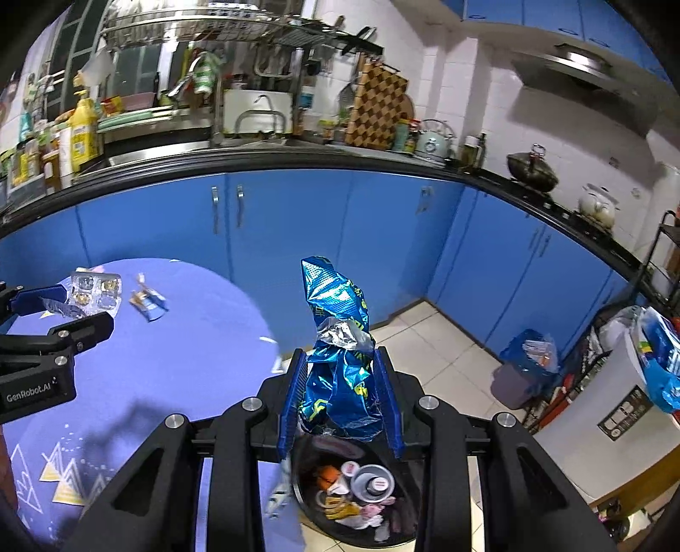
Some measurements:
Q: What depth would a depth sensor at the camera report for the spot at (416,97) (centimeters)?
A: 127.4
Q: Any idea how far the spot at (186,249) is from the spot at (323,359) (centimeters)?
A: 58.1
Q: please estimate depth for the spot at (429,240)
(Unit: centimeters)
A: 116.5
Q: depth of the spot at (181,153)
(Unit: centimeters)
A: 48.0
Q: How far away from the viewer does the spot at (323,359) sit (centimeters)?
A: 10.3
